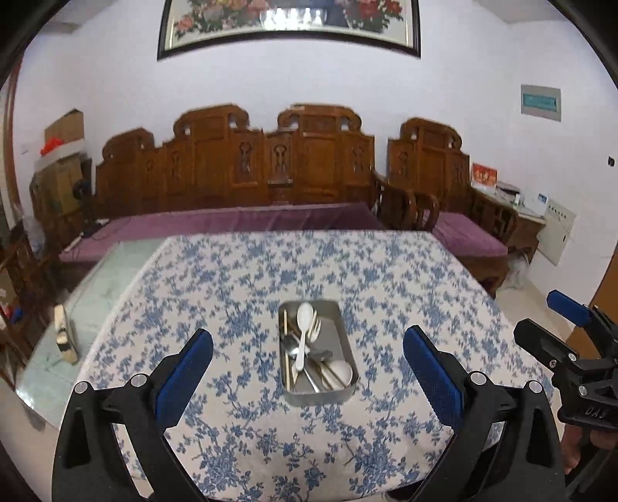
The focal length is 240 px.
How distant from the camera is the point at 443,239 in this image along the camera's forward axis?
1052 millimetres

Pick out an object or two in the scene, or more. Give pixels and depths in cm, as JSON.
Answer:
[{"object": "wider white spoon", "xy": [342, 372], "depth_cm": 36.4}]

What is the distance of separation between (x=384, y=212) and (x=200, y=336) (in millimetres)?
1250

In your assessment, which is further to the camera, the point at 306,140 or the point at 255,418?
the point at 306,140

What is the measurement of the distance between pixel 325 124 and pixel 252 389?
144.5cm

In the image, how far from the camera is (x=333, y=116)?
127.7 centimetres

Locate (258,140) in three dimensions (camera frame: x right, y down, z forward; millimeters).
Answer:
(-308, -756, 1311)

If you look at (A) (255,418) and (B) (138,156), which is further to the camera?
(B) (138,156)

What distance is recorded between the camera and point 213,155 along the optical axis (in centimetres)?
131.3

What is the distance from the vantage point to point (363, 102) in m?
1.252

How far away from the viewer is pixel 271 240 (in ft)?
2.670

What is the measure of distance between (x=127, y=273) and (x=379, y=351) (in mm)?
778

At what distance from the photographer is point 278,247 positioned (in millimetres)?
775

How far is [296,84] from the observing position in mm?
1177

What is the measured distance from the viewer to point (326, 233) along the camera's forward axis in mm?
871

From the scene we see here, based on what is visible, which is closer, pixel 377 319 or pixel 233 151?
pixel 377 319

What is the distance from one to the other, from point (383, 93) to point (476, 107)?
817mm

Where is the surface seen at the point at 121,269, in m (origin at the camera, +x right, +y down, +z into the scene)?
(-0.652, 0.024, 0.636)
